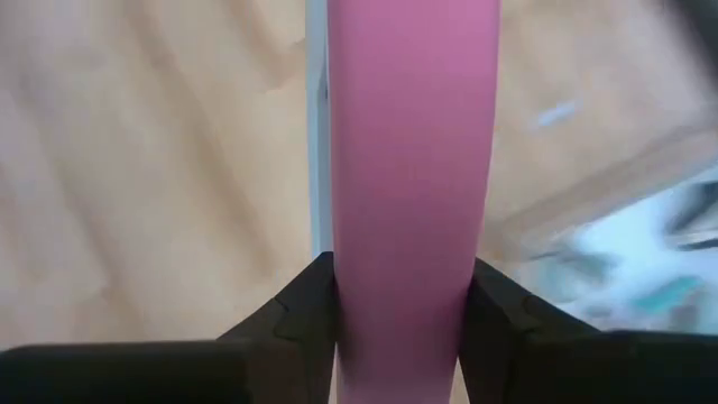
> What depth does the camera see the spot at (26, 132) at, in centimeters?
32.6 cm
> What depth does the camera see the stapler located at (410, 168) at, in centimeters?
7.6 cm
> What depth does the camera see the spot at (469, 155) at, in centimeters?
7.6 cm
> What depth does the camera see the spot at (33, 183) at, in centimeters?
32.4 cm
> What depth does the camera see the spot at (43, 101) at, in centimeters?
32.6 cm
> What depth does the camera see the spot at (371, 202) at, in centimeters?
7.8 cm
